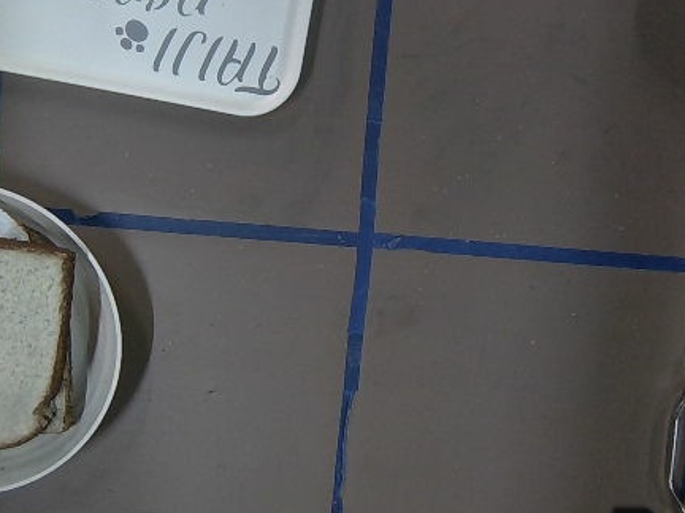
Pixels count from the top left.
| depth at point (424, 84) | 47.5 cm |
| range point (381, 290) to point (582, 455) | 17.8 cm |
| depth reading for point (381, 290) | 48.6 cm |
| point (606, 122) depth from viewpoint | 48.2 cm |
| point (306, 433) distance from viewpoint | 49.4 cm |
